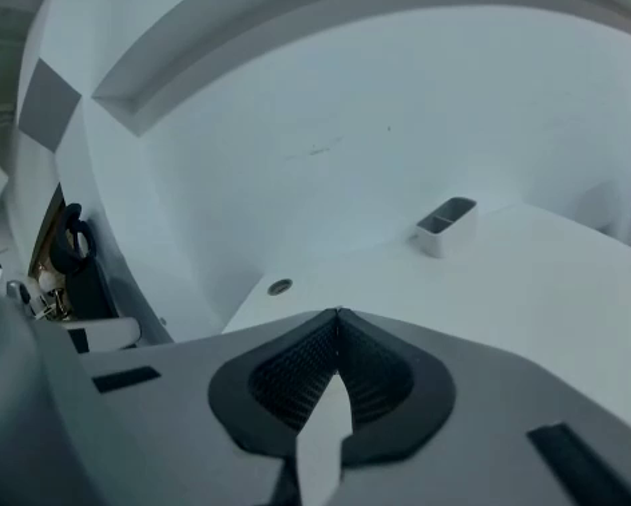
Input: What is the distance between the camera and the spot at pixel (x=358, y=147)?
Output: 382 millimetres.
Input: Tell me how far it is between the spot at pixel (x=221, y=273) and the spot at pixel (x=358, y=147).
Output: 543 millimetres.
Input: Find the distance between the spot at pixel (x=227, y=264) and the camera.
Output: 603 millimetres.
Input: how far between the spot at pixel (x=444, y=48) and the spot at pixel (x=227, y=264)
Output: 786 millimetres.
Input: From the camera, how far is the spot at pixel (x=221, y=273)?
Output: 628 millimetres.
